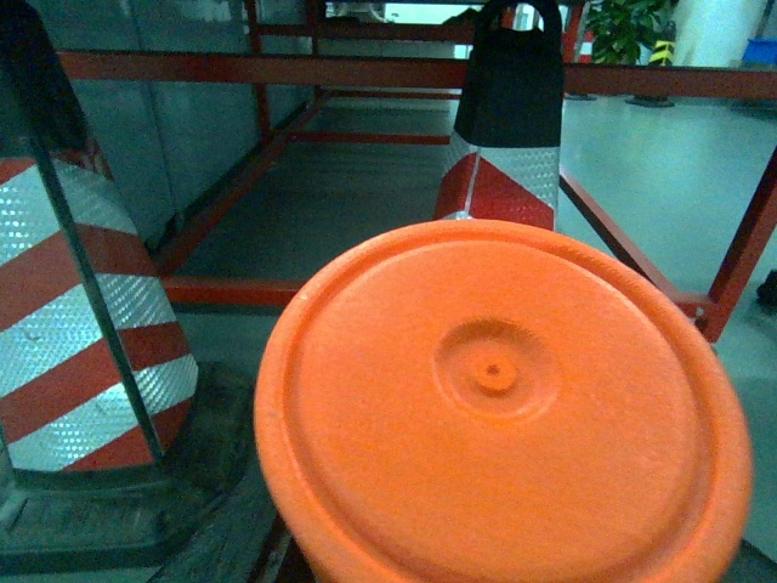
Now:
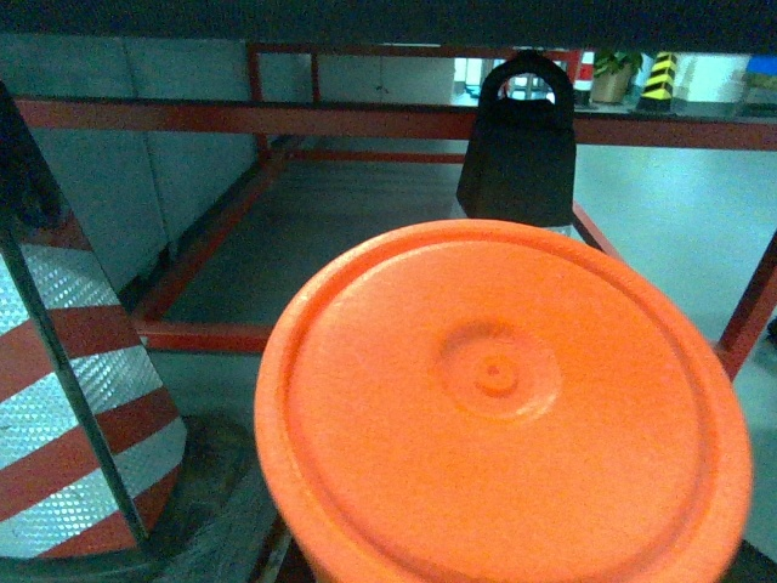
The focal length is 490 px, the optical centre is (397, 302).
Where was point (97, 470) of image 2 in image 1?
[119, 384]
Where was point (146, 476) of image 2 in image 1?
[163, 398]
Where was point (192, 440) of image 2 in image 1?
[204, 379]
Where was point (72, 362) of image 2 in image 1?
[97, 276]
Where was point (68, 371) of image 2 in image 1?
[94, 283]
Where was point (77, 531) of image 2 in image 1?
[99, 444]
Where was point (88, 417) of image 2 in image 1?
[111, 331]
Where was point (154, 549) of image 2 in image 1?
[170, 467]
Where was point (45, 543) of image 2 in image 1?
[70, 456]
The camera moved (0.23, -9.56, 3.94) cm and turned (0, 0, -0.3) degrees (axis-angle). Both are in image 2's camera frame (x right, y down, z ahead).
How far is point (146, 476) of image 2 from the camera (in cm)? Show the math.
Match in image 1: (163, 398)
Lens distortion: small
Without the rotation = (163, 398) rotated by (0, 0, 0.3) degrees = (163, 397)
Shift in y = 397 - 476 = -79 px
Pixels from centre = 397 - 302 = 95 px
Depth = (focal length * move down - pixels from centre * move ahead) / shift = (490 * (-9.56) - 95 * 3.94) / (-79) = (-4684.4 - 374.3) / (-79) = -5058.7 / (-79) = 64.0 cm
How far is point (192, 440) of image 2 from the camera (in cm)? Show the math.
Match in image 1: (204, 379)
Lens distortion: small
Without the rotation = (204, 379) rotated by (0, 0, 0.3) degrees = (204, 378)
Shift in y = 378 - 440 = -62 px
Pixels from centre = 378 - 302 = 76 px
Depth = (focal length * move down - pixels from centre * move ahead) / shift = (490 * (-9.56) - 76 * 3.94) / (-62) = (-4684.4 - 299.44) / (-62) = -4983.84 / (-62) = 80.4 cm
